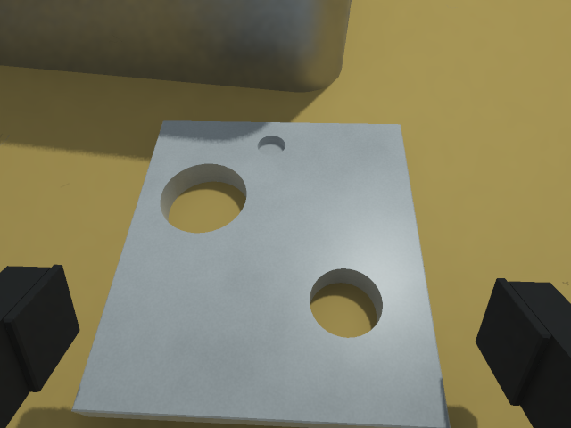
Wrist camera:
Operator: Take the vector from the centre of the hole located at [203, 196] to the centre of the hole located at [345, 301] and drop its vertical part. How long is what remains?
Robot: 7 centimetres
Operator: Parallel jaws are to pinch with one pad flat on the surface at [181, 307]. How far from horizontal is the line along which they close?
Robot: 90°
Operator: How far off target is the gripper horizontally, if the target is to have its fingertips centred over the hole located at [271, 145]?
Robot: 8 centimetres
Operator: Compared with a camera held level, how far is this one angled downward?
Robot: 56°
